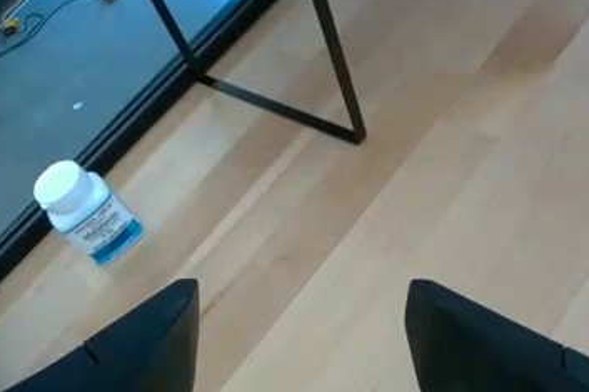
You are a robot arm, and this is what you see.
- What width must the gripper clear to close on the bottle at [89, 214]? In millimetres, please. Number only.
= 49
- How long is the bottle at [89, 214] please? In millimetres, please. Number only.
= 90
